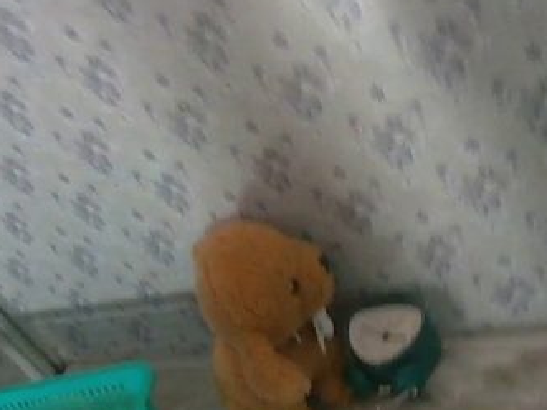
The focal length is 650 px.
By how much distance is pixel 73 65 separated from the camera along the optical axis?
587mm

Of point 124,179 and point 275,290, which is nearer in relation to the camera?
point 275,290

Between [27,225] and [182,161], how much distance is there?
24.9 cm

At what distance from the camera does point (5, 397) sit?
713 mm

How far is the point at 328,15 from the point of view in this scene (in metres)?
0.497

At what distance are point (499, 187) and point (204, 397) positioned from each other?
0.407 meters

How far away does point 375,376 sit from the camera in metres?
0.601

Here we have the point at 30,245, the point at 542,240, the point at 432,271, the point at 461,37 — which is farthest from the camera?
the point at 30,245

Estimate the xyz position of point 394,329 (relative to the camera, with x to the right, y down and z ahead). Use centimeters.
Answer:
(11.8, 12.3, 62.7)

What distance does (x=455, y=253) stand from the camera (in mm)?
604

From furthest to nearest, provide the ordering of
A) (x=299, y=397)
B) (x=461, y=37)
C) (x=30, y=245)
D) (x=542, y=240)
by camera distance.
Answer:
(x=30, y=245), (x=542, y=240), (x=299, y=397), (x=461, y=37)

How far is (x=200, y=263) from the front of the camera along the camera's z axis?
1.864ft

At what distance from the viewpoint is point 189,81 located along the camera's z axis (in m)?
0.566

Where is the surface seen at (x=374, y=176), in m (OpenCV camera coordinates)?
(0.088, -0.024, 0.575)

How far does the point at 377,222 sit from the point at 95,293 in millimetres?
389

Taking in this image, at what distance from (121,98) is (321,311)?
0.872 ft

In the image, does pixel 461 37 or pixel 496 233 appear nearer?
pixel 461 37

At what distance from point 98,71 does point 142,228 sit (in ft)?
0.607

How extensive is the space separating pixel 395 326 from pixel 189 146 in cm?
26.5

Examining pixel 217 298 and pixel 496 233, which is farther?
pixel 496 233

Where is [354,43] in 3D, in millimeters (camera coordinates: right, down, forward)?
(61, -120, 504)

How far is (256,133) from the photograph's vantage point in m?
0.580

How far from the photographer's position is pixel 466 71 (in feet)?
1.621
